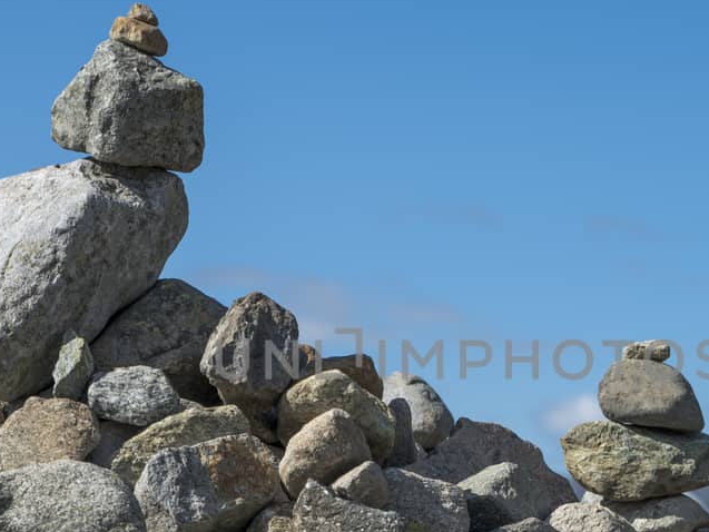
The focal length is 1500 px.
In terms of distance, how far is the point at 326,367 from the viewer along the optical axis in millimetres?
10434

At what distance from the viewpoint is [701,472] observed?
11566mm

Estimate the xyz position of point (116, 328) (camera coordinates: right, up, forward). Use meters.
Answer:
(-1.67, -0.45, 10.70)

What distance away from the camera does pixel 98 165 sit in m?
10.9

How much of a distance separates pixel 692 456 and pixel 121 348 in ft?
14.6

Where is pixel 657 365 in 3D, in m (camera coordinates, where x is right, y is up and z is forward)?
(2.39, -0.78, 11.72)

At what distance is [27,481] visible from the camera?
8.74 metres

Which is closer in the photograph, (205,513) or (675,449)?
(205,513)

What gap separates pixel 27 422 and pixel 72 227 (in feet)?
4.42

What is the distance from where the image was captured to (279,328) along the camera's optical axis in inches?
391

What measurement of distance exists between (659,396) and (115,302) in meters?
4.19

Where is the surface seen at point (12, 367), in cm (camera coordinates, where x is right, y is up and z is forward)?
(-230, -70, 1035)

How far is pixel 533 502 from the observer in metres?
10.7

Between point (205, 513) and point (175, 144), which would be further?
point (175, 144)

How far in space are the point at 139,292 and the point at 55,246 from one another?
0.81 metres

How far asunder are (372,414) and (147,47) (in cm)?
322

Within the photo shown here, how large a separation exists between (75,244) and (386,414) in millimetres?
2396

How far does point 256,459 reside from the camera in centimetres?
898

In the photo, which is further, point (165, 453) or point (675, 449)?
point (675, 449)

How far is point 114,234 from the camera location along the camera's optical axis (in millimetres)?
10480

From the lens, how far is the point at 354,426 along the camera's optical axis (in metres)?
9.23
